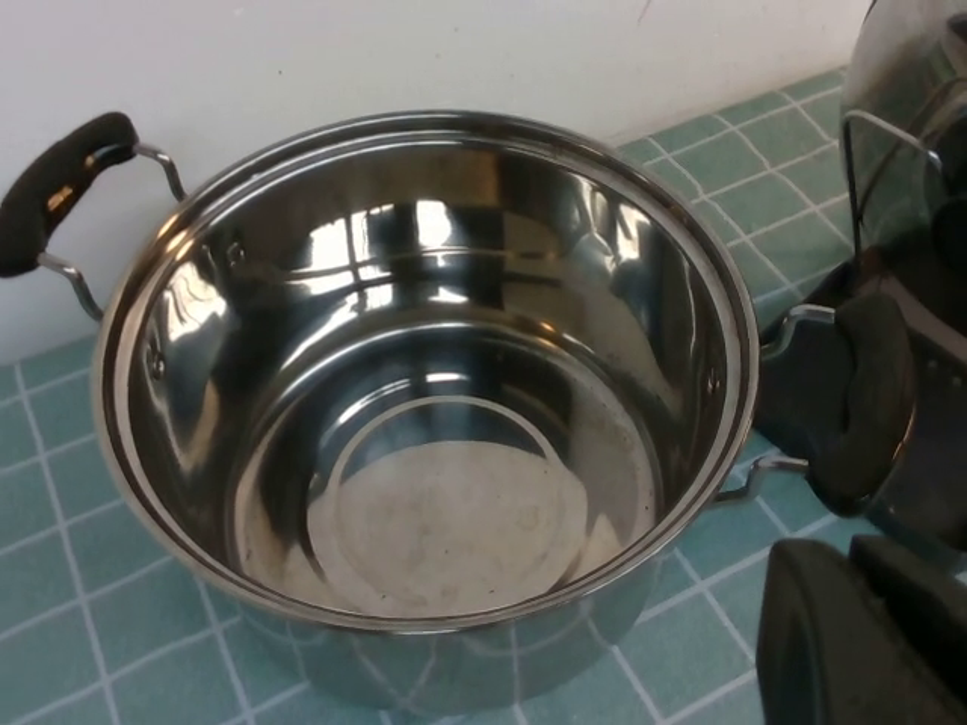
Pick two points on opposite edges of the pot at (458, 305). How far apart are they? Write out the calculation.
Real span ~ 26.1 cm
Edge pixels: (96, 414), (912, 410)
Span in the image = sqrt((912 - 96)**2 + (414 - 410)**2) = 816 px
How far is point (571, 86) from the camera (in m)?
0.541
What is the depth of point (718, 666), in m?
0.395
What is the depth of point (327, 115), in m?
0.482
